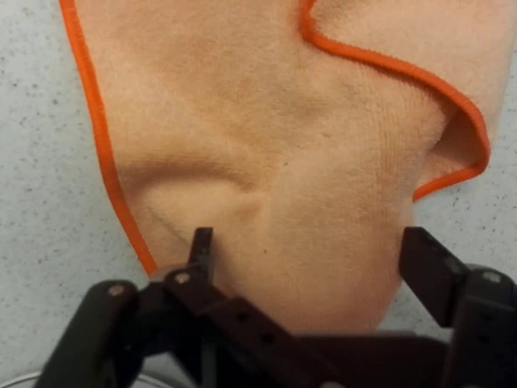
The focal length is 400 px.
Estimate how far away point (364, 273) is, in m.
0.17
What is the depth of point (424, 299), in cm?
14.3
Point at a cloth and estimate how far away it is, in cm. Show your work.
Position in the image: (291, 112)
Endpoints: (100, 165), (486, 165)
Apparent span = 486 - 100 = 386 px
True span ≈ 17.1 cm
Distance from the camera = focal length · true span / apparent span = 400 · 17.1 / 386 = 17.7 cm
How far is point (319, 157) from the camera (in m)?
0.17
